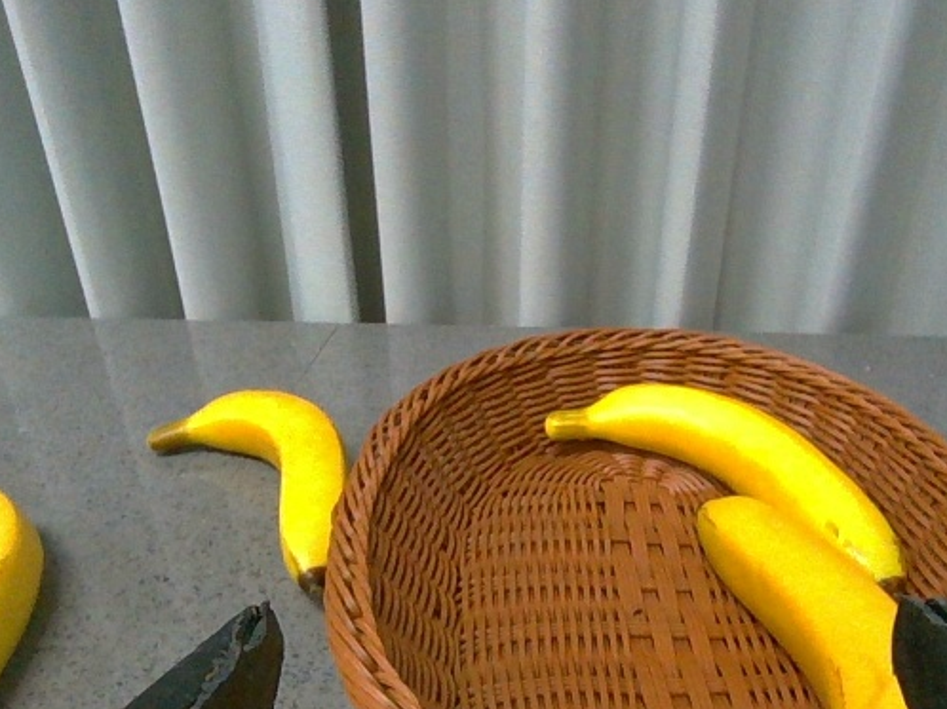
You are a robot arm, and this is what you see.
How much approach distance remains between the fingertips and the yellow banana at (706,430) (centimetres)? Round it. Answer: Looks like 27 cm.
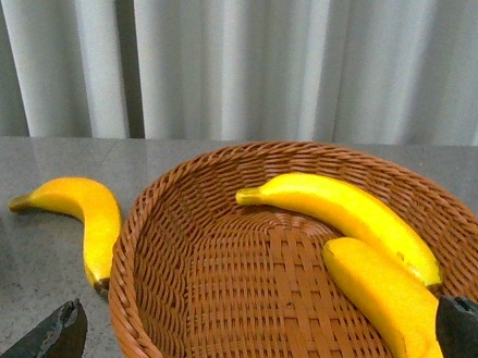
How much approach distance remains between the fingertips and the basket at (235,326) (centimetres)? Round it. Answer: Looks like 14 cm.
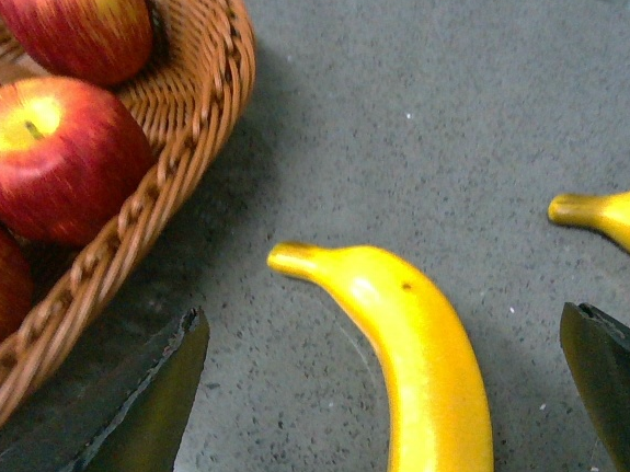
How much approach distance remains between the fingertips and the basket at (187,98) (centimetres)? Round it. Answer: Looks like 19 cm.
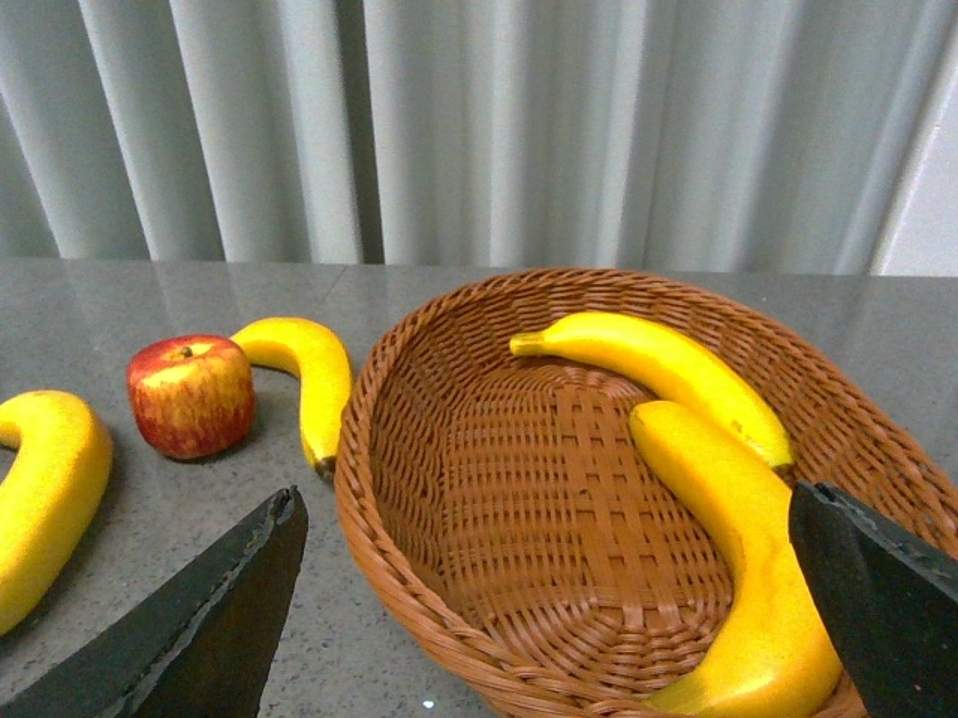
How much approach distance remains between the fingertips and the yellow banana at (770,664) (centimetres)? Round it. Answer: Looks like 4 cm.
